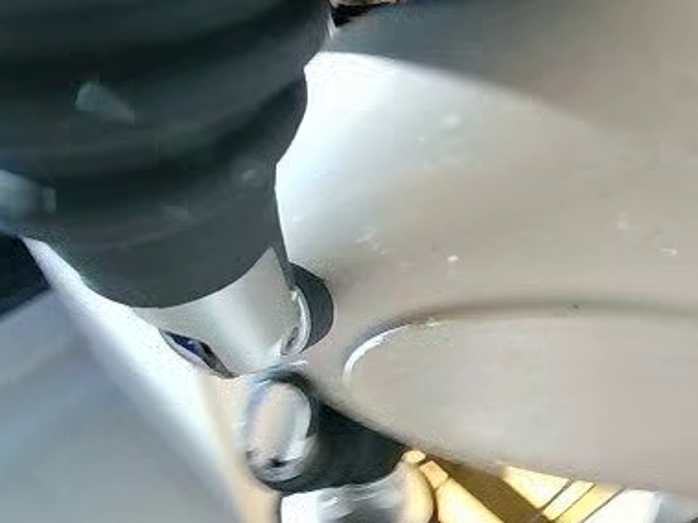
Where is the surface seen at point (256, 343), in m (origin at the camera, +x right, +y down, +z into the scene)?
(-0.015, 0.014, 0.097)

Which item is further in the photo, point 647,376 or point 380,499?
point 380,499

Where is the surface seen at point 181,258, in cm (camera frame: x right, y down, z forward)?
(-2.0, 0.0, 7.2)

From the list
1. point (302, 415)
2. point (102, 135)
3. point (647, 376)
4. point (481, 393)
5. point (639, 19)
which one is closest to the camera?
point (102, 135)

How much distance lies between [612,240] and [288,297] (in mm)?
52

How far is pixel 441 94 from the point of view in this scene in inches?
3.23

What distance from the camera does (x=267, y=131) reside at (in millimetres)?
63

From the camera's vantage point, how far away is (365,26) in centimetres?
8.8

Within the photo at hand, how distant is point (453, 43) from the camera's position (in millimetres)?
81

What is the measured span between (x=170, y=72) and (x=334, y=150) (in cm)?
4.5

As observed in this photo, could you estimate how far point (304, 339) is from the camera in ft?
0.375

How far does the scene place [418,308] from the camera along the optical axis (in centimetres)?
10.4

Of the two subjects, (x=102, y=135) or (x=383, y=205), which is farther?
(x=383, y=205)

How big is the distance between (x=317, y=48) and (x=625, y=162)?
44mm

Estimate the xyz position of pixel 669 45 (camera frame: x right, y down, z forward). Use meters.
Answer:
(0.040, -0.027, 0.071)

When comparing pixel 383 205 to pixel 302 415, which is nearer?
pixel 383 205

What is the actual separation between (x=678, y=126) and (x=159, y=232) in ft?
0.209

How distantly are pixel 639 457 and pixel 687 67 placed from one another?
4.62 inches

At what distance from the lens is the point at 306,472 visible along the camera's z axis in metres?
0.279

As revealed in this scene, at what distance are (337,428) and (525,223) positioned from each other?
0.693ft

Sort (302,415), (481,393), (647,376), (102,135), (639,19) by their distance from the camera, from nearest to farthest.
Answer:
(102,135)
(639,19)
(647,376)
(481,393)
(302,415)

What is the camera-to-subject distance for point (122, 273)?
73mm

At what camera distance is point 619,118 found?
7.4 cm
